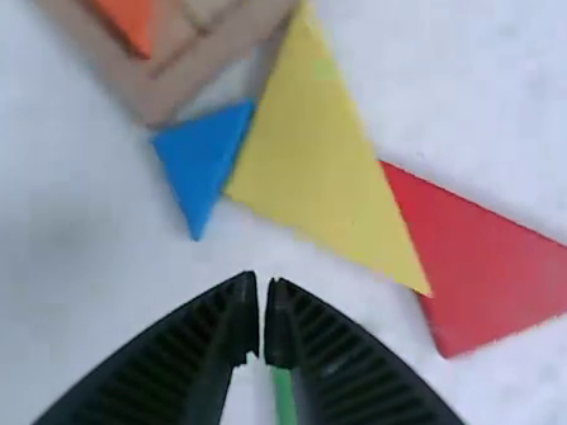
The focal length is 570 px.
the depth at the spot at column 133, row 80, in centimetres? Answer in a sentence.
It's roughly 17.6 cm from the lens.
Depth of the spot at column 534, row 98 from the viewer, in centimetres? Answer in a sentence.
It's about 18.9 cm away.
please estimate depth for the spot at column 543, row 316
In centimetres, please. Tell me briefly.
Close to 18.1 cm.
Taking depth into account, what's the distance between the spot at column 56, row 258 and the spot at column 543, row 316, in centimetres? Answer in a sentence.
That's roughly 15.3 cm.
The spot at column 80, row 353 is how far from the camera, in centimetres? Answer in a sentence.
The depth is 17.9 cm.
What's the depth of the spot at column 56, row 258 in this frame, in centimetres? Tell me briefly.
Looks like 17.8 cm.
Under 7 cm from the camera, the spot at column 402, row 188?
no
